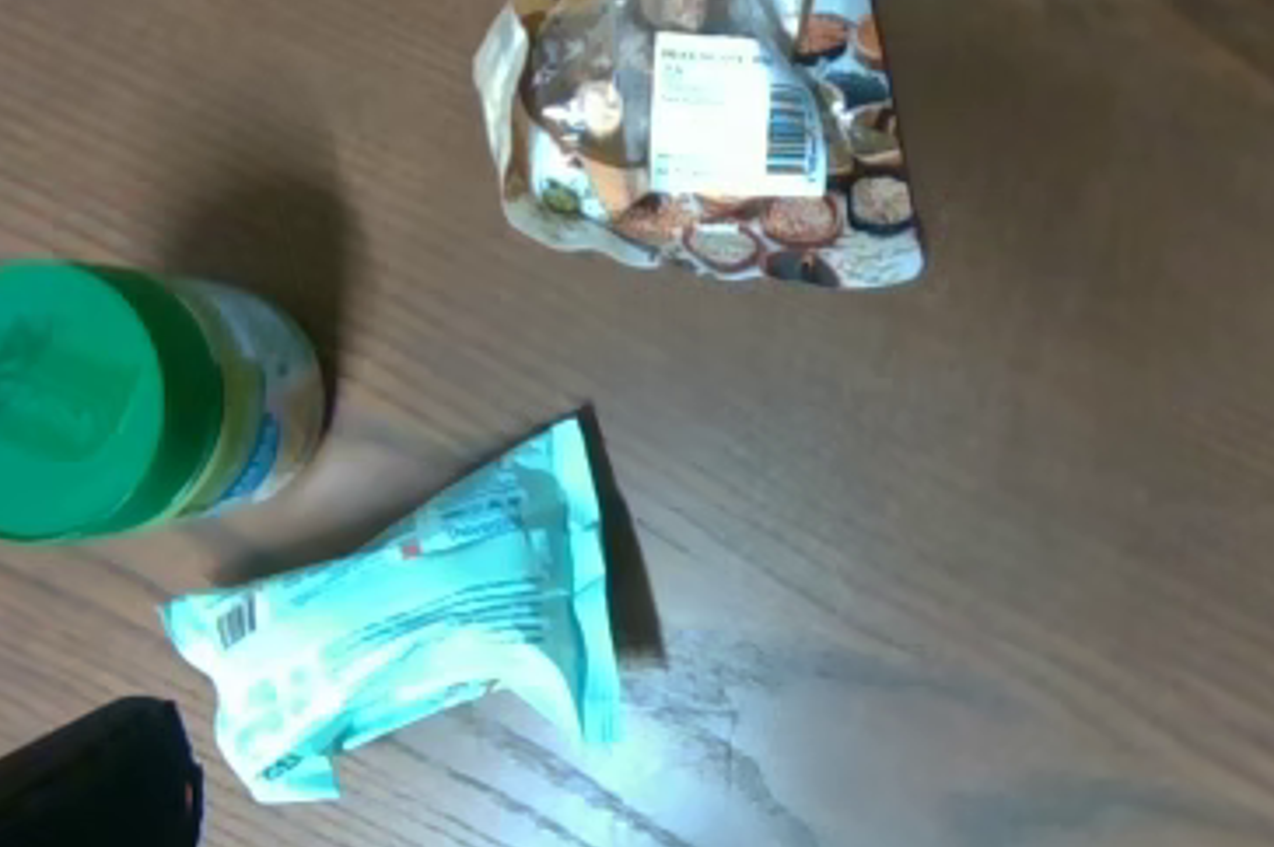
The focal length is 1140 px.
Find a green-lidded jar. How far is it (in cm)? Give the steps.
Pixel: (113, 404)
Endpoints: (113, 267), (113, 533)
Size in the image = 533 - 267 = 266 px
Actual size ≈ 6.1 cm
Distance from the camera = focal length · actual size / size in the image = 1140 · 6.1 / 266 = 26.1 cm
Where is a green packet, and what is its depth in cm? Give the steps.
Pixel: (456, 610)
Endpoints: (217, 744), (608, 571)
Size in the image = √((608 - 217)² + (744 - 571)²) = 428 px
Actual size ≈ 11.1 cm
Distance from the camera = focal length · actual size / size in the image = 1140 · 11.1 / 428 = 29.6 cm
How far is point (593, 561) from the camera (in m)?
0.308
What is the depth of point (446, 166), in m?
0.335
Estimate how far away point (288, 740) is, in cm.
28.9
